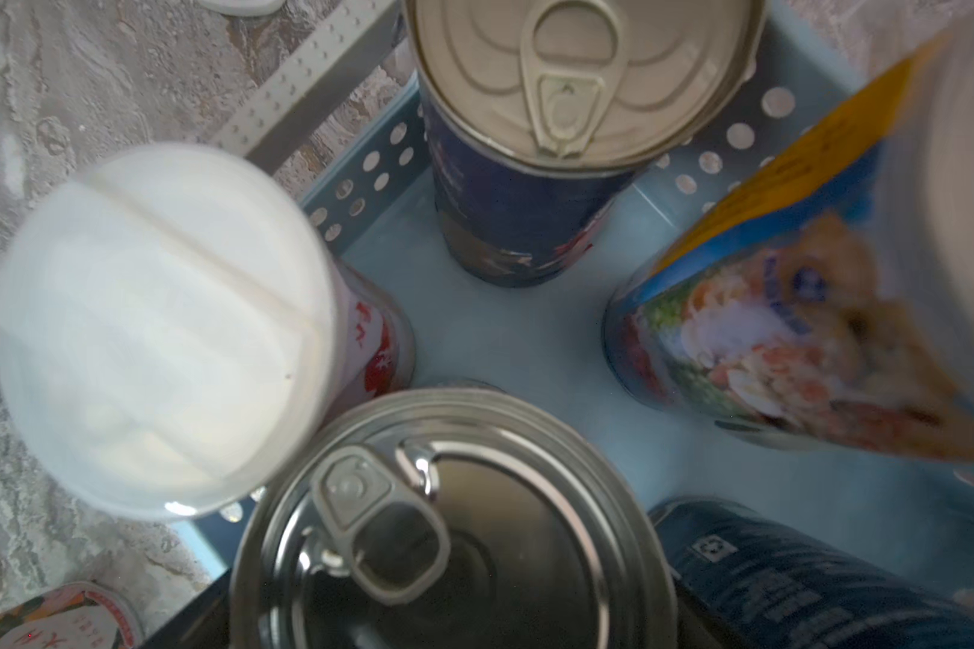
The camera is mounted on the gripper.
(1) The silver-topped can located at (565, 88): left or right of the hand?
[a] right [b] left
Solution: [a]
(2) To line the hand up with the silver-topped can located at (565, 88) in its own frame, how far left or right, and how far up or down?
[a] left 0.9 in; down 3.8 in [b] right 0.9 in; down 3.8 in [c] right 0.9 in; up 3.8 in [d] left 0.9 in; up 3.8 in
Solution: [c]
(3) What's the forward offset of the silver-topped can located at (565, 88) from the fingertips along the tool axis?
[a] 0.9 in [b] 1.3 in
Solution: [b]
